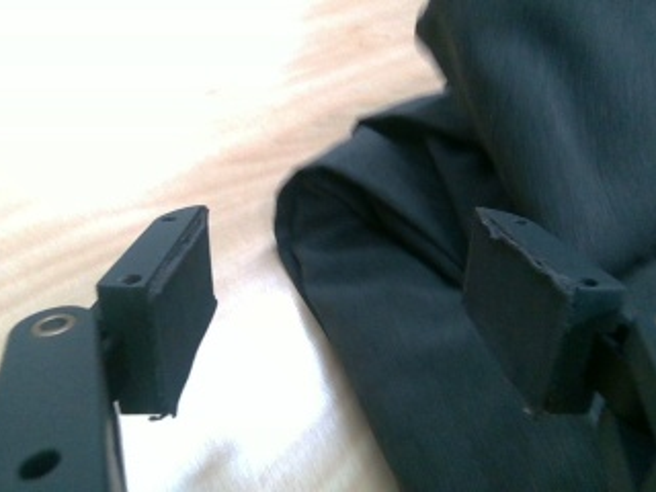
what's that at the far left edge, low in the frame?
That's part of the gripper, one of its dark jaws.
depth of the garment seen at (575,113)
Close to 6.5 inches.
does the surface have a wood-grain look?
Yes, it's pale with a wood-grain pattern.
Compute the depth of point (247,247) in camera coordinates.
It's about 7.4 inches away.
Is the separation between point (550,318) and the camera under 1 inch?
no
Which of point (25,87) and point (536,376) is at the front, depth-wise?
Point (536,376) sits closer.
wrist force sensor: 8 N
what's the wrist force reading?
The wrist force sensor reads 8 N.
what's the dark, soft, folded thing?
It's a piece of dark fabric, possibly a garment.
